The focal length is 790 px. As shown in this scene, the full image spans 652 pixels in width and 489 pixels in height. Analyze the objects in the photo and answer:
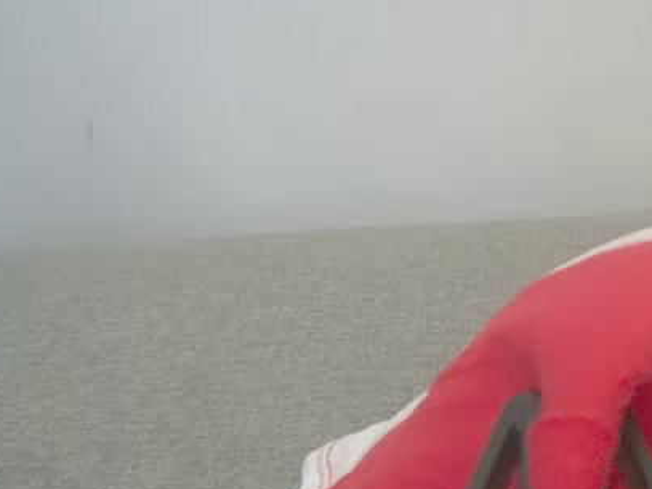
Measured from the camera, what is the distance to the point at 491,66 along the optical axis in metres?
0.49

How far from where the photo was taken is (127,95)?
21.85 inches

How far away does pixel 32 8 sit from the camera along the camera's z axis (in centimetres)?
53.4

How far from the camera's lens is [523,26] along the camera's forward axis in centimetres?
47.5

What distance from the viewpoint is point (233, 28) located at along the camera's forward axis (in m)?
0.52
